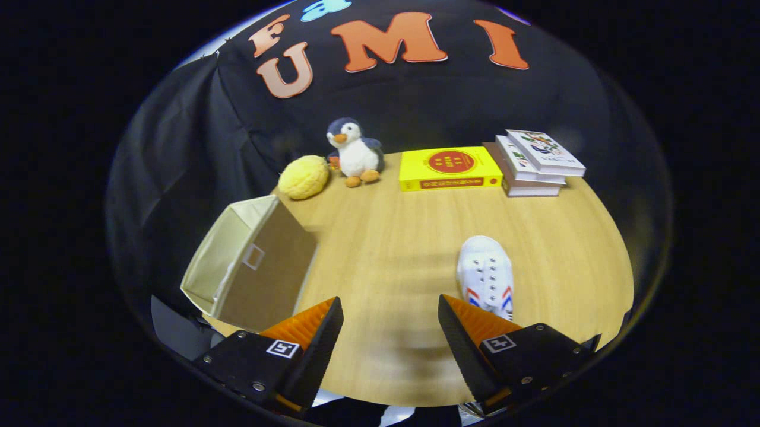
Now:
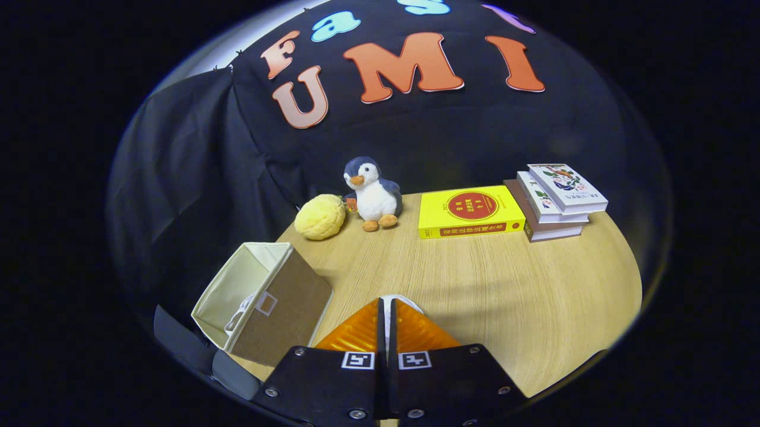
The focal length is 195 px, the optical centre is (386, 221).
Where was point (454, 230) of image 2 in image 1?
[434, 183]
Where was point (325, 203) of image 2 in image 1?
[308, 162]
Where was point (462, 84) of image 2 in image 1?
[445, 57]
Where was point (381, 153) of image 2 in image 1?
[364, 116]
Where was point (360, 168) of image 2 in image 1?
[343, 127]
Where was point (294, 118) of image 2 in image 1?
[278, 89]
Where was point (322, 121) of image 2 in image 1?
[306, 90]
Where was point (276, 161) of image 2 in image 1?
[259, 130]
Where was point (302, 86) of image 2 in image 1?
[287, 60]
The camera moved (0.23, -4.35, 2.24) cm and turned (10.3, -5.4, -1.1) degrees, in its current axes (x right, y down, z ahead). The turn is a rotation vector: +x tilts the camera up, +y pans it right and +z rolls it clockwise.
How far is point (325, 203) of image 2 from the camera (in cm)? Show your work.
Same point in image 1: (308, 162)
Lens distortion: too large to triangulate
Estimated depth ≈ 55.8 cm
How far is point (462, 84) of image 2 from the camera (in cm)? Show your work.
Same point in image 1: (445, 57)
Lens distortion: too large to triangulate
Estimated depth ≈ 42.1 cm
